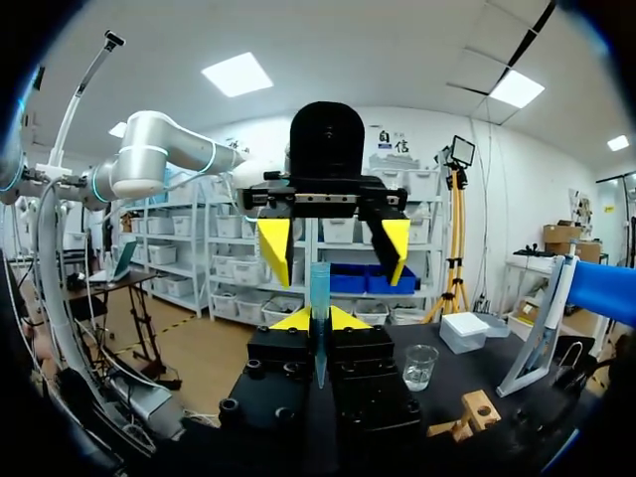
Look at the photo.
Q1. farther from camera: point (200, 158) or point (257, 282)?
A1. My answer is point (257, 282).

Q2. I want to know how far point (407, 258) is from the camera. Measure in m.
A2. Approximately 2.14 m.

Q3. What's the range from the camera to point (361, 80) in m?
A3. Point (361, 80) sits about 1.78 m away.

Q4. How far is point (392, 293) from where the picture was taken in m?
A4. 1.63 m, roughly.

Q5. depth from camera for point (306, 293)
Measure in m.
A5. About 1.83 m from the camera.

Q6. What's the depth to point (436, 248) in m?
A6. Its depth is about 1.59 m.

